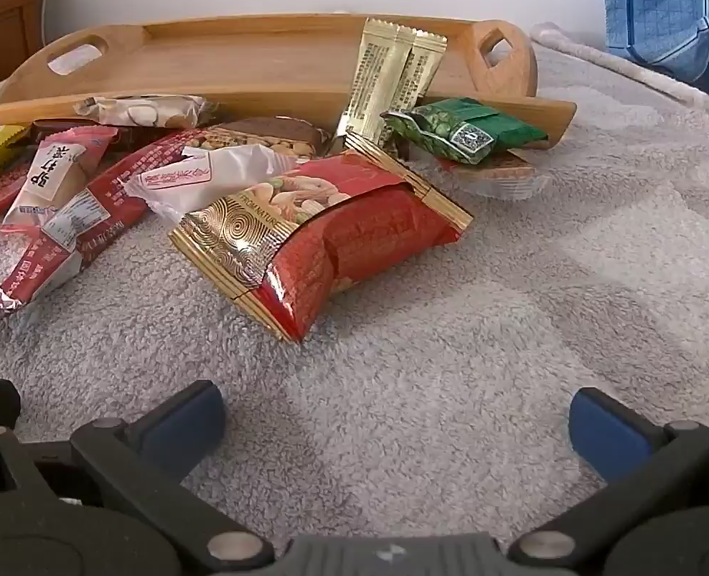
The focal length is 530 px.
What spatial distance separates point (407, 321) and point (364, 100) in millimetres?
118

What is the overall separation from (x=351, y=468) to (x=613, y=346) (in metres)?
0.094

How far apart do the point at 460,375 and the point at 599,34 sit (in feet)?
2.185

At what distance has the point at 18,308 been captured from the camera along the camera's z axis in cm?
16.4

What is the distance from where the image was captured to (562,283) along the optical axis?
0.598 ft

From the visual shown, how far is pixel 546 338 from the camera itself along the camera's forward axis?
0.540 ft

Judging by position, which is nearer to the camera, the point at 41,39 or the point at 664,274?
the point at 664,274

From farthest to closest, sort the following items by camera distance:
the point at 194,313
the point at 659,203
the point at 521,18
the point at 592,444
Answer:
the point at 521,18, the point at 659,203, the point at 194,313, the point at 592,444

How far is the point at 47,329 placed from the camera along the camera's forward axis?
173 millimetres

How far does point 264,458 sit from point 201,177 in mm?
97

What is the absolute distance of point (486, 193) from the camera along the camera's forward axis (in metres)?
0.197

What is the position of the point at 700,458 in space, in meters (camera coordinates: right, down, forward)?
(0.054, 0.028, 0.069)

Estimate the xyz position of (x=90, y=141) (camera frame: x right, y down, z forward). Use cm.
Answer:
(-12.6, -6.8, 22.6)

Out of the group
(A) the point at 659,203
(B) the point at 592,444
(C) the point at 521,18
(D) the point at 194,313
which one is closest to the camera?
(B) the point at 592,444

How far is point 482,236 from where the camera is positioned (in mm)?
203

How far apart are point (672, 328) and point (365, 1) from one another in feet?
2.095

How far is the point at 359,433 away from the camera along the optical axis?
14.5 centimetres

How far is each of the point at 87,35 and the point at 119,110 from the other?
0.747 feet

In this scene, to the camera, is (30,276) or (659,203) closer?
(30,276)

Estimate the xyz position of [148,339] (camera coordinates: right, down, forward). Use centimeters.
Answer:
(-6.9, 1.8, 16.9)

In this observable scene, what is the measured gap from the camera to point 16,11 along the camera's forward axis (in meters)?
0.572

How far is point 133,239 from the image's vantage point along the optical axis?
0.205 meters

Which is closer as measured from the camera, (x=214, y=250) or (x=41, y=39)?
(x=214, y=250)
